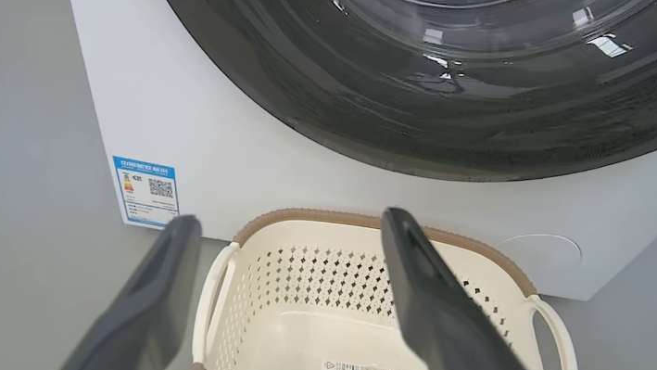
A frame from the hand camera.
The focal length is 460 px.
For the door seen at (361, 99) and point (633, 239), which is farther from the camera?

Point (633, 239).

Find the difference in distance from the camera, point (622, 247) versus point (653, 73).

7.3 inches.

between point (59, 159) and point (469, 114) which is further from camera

Point (59, 159).

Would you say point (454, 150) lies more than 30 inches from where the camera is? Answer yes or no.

No.

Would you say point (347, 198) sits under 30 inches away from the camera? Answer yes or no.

Yes.

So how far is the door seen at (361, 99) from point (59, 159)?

18.9 inches.

